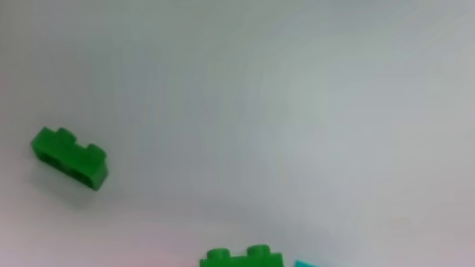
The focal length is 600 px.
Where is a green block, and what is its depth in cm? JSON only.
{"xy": [57, 149], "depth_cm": 25.1}
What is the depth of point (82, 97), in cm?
27.9
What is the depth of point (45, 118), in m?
0.27
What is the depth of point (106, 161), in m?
0.26
